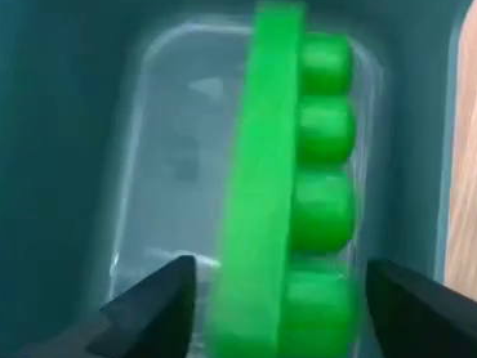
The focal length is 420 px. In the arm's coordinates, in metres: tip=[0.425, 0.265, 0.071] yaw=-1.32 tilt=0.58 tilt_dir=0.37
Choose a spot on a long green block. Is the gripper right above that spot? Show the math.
Long green block: at (282, 204)
Spot straight below the gripper: (285, 280)
Gap right in the picture ~ 0.000 m
Gap up in the picture ~ 0.021 m
Picture right, in the arm's axes = (cos(yaw), sin(yaw)) = (cos(-1.32), sin(-1.32)) = (0.248, -0.969)
Picture up, in the arm's axes = (-sin(yaw), cos(yaw)) = (0.969, 0.248)
Move = gap right * picture right + gap up * picture up = 0.000 * (0.248, -0.969) + 0.021 * (0.969, 0.248) = (0.020, 0.005) m
Target = tip + move = (0.425, 0.265) + (0.020, 0.005) = (0.445, 0.270) m
Length of the move = sqrt(0.020**2 + 0.005**2) = 0.021 m
Lined up (within 0.02 m)? 0.021 >= 0.02, so no
